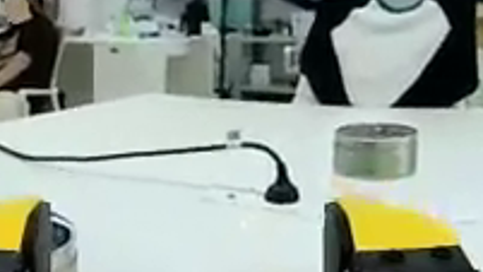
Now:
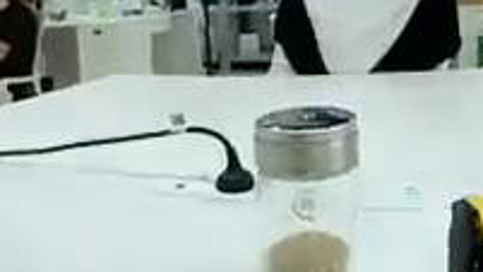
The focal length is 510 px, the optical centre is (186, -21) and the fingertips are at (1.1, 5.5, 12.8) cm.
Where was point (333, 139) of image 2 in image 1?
[398, 148]
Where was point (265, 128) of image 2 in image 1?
[345, 137]
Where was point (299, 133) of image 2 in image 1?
[372, 142]
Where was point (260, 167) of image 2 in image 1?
[334, 172]
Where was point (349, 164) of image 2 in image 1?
[409, 170]
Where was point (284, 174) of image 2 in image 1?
[358, 175]
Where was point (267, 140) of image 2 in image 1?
[347, 147]
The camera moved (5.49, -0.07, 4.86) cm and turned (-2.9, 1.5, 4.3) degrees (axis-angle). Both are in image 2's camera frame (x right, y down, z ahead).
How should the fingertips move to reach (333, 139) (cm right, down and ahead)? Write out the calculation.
Same point in image 1: (398, 148)
Lens distortion: too large to triangulate
Estimated depth ≈ 22.8 cm
Right of the camera ≈ 7.0 cm
Down from the camera ≈ 7.6 cm
From the fingertips = (right, down, depth) − fingertips = (7.0, 7.6, 22.8) − (1.1, 5.5, 12.8) = (5.9, 2.1, 10.0) cm
Would closing now pinch that exact spot? no
